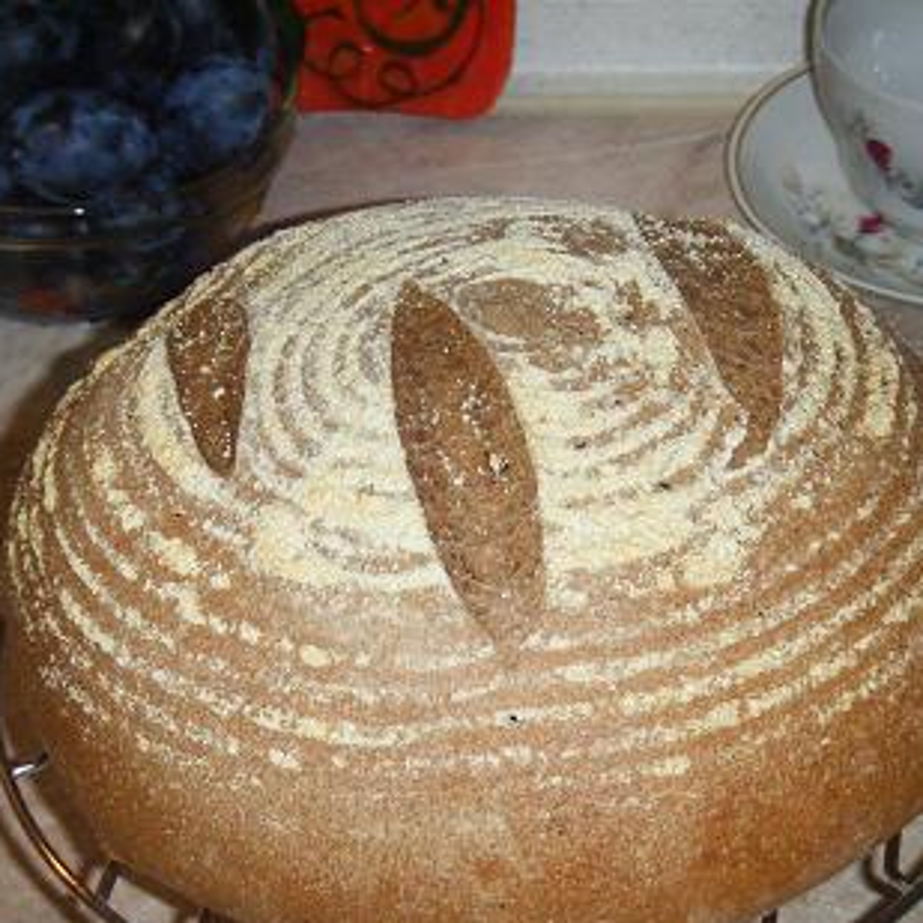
(1) Tell me how wide the dark blue plum at pixel 79,144 is.
Solution: around 0.042 m
(2) What's the minimum gripper opening that fits around the curved slash mark at pixel 467,467?
Solution: around 0.027 m
(3) Guess how far the curved slash mark at pixel 467,467 is from the lens.
Solution: around 0.567 m
(4) distance from the dark blue plum at pixel 79,144 to the round bread loaf at pixel 509,586?
Solution: around 0.228 m
